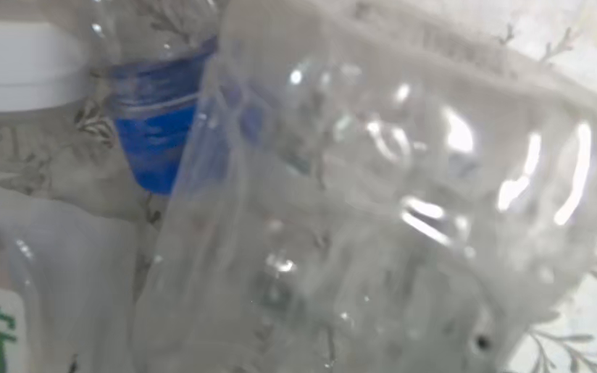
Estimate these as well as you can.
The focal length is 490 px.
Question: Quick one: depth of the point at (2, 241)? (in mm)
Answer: 98 millimetres

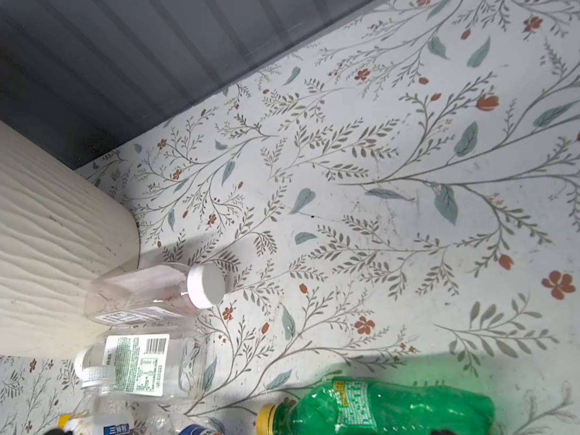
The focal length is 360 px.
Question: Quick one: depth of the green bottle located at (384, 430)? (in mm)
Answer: 222 millimetres

